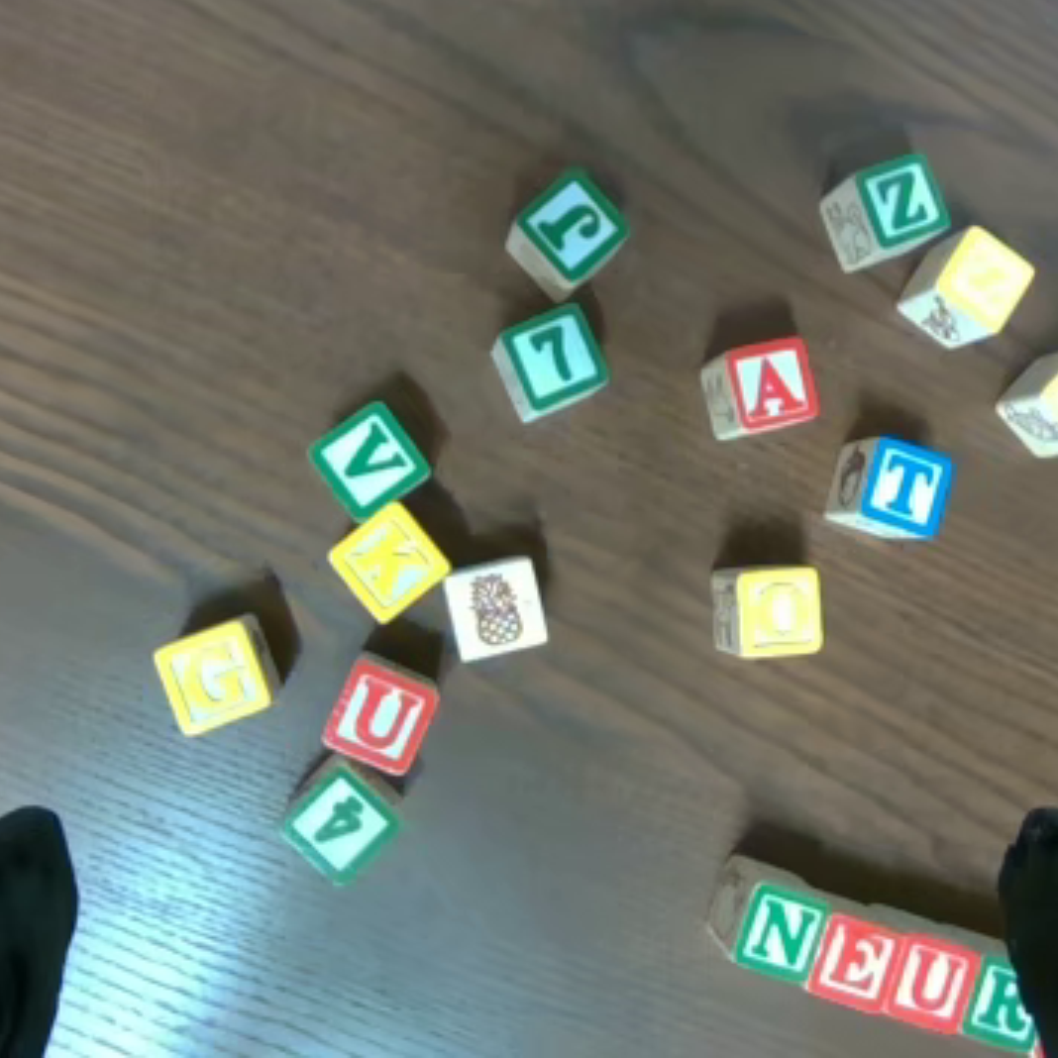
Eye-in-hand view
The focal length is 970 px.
Operator: Hooking the yellow-topped cube at (976, 274) and towing it leftward across the picture would take it which way, away from the centre or toward the centre? Answer in JSON.
Robot: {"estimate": "toward the centre"}
Operator: Rotate this image 180 degrees: would the yellow-faced cube at (387, 557) then appear lower than the yellow-topped cube at (976, 274)? Answer in JSON.
Robot: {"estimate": "no"}
Operator: Would a person facing the camera see the yellow-topped cube at (976, 274) to the left of the yellow-faced cube at (387, 557)? Answer in JSON.
Robot: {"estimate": "yes"}
Operator: If a detector's box slid from the yellow cube at (215, 667) onto the yellow-faced cube at (387, 557) by mistake, did it slide left or right? Answer in JSON.
Robot: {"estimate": "right"}
